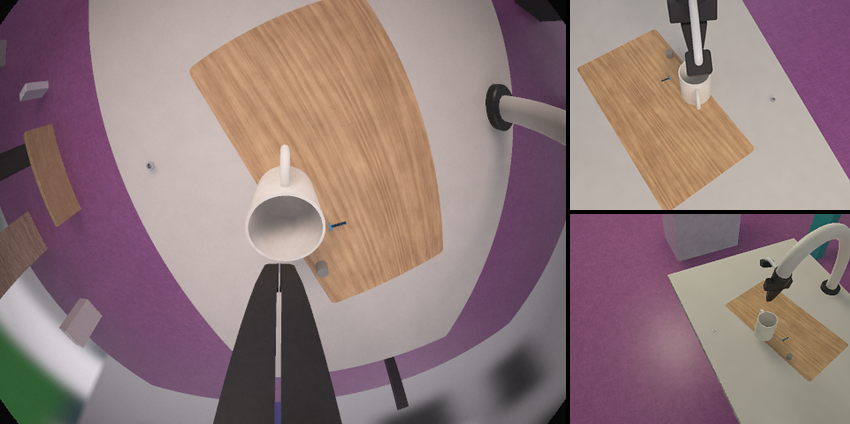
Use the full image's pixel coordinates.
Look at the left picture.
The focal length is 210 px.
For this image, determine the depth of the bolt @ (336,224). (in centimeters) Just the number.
31.4

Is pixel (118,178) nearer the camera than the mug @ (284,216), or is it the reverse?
mug @ (284,216)

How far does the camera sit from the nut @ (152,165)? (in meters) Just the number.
0.272

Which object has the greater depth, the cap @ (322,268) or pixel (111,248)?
pixel (111,248)

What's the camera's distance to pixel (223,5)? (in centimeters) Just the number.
17.5

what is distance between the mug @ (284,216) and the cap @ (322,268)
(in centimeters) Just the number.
11.1

